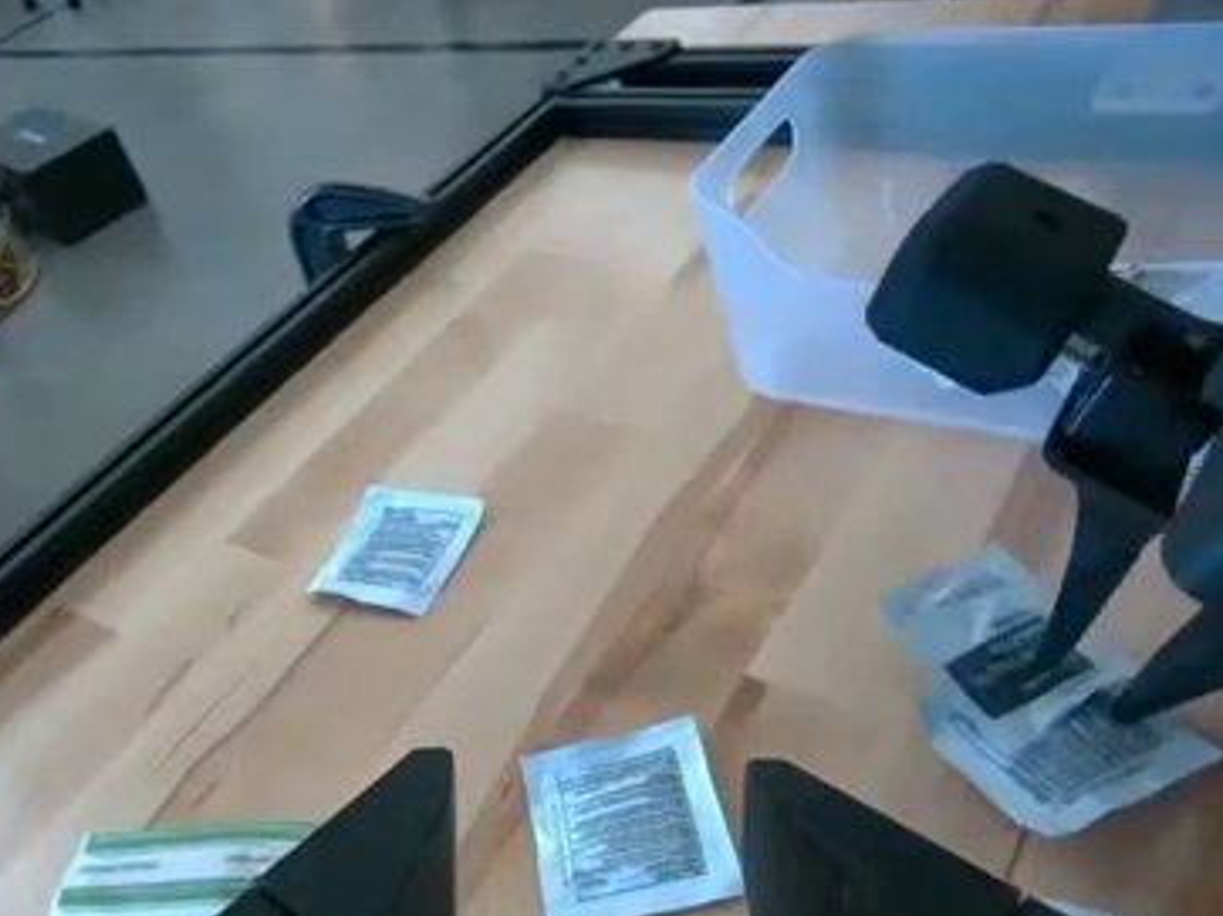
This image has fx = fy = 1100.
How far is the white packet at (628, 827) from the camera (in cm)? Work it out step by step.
Actual size ≈ 5.2 cm
Edges: (534, 851), (721, 804)
Size in the image = sqrt((721 - 534)^2 + (851 - 804)^2) = 193 px
Distance = focal length * actual size / size in the image = 1100 * 5.2 / 193 = 29.6 cm
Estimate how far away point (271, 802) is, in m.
0.335
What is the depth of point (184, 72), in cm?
374.4
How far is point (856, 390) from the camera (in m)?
0.387
